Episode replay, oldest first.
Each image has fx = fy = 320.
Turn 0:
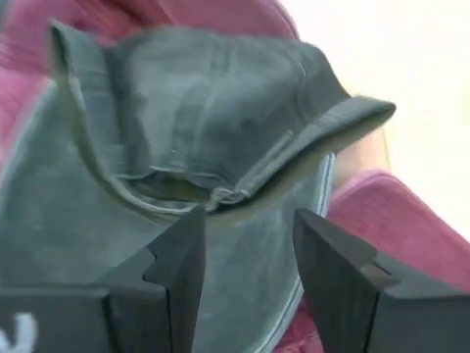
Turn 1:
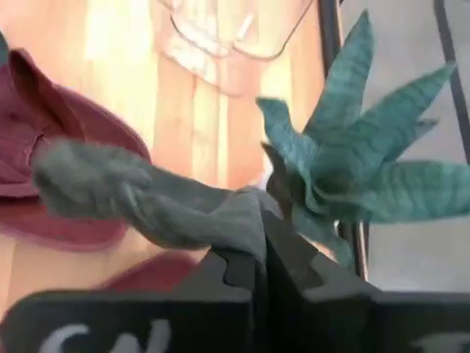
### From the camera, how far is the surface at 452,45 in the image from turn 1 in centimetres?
It's about 175.1cm away.

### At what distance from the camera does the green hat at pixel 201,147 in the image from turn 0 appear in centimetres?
Its depth is about 17.6cm.

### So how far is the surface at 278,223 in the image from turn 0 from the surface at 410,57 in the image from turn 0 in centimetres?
Approximately 15.8cm.

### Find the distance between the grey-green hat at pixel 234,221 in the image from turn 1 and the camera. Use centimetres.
9.1cm or so.

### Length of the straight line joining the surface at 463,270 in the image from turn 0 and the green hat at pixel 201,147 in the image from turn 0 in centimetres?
I'd say 18.0cm.

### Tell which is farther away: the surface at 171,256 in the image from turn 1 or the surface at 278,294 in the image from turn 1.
The surface at 171,256 in the image from turn 1 is further.

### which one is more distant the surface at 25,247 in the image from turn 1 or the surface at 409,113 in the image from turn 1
My answer is the surface at 25,247 in the image from turn 1.

